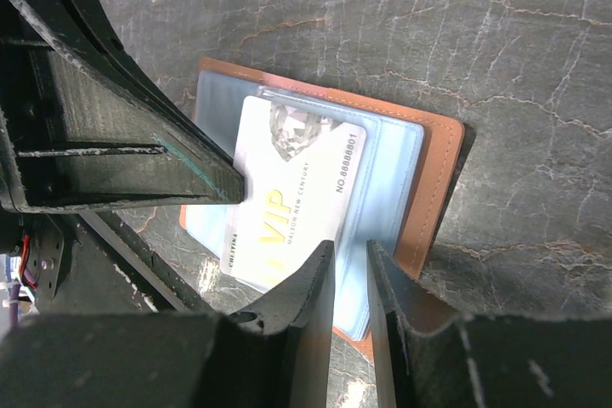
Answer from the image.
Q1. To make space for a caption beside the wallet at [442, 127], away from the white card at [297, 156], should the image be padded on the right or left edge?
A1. right

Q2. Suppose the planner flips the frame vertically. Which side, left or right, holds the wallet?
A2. right

